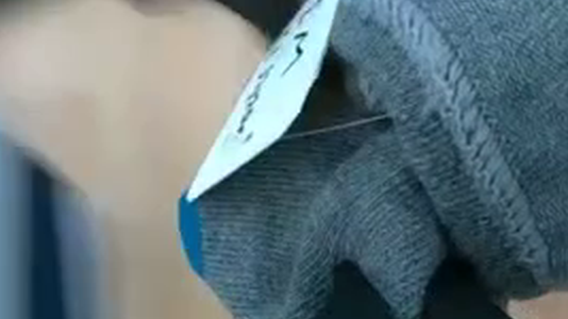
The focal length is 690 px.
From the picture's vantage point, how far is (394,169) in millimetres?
101

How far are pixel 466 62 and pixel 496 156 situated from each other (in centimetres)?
1.4

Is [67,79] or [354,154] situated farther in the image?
[67,79]

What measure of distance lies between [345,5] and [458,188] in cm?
3.2

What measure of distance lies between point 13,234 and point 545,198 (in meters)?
0.361

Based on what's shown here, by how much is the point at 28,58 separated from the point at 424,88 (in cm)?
56.4

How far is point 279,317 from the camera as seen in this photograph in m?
0.111

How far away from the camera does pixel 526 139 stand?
0.311ft

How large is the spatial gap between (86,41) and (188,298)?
0.261 meters

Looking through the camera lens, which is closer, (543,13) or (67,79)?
(543,13)

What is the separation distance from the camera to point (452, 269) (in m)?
0.100

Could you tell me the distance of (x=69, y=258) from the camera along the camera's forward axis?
0.451m

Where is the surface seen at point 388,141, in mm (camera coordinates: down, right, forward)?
(-3, 16, 102)

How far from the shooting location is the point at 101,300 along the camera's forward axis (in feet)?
1.486

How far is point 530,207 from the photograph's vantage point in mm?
96

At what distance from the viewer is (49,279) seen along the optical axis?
0.419m

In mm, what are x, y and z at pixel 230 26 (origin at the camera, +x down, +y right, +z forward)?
(-99, -38, 522)

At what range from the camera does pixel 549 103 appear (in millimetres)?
94

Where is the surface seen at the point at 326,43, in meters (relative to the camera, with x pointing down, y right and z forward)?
(-0.018, 0.007, 0.107)
